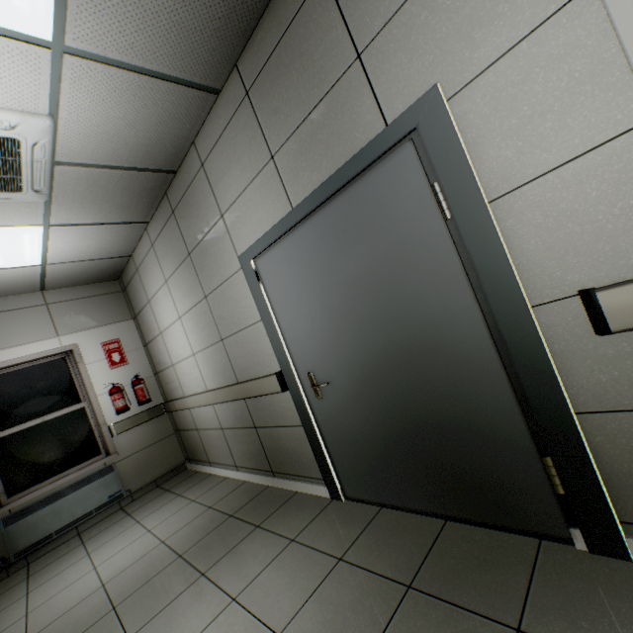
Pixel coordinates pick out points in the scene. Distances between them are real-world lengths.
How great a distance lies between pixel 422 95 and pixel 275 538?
2.97 meters

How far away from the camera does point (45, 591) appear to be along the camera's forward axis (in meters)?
2.96

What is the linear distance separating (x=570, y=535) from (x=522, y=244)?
1.36 metres

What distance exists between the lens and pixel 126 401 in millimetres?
4715

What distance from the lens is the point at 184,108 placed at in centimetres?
239

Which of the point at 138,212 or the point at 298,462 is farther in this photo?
the point at 138,212

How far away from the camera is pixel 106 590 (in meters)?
2.59

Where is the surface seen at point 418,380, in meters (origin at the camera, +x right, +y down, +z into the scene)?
(0.59, 0.37, 1.82)

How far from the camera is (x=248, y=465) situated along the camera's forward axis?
11.9 feet

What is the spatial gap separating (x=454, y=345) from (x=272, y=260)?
1446 mm

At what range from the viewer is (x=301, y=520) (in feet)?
8.25

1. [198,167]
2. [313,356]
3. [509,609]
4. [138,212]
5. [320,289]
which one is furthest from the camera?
[138,212]

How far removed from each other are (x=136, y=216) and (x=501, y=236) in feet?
12.1

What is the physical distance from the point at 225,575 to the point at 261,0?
370cm

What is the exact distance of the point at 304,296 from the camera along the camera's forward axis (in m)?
2.29

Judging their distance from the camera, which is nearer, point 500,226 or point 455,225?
point 500,226

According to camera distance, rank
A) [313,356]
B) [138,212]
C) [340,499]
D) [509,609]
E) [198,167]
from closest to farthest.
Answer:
[509,609]
[313,356]
[340,499]
[198,167]
[138,212]

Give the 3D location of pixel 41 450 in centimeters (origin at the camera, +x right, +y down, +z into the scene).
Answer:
(-365, 178, 420)

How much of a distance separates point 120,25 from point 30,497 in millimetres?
4988

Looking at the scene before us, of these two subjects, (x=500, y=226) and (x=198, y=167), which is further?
(x=198, y=167)

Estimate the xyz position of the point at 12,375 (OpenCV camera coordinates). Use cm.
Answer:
(-409, 79, 426)

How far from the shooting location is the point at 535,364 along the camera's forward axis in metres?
1.39

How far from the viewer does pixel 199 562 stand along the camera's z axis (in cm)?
249
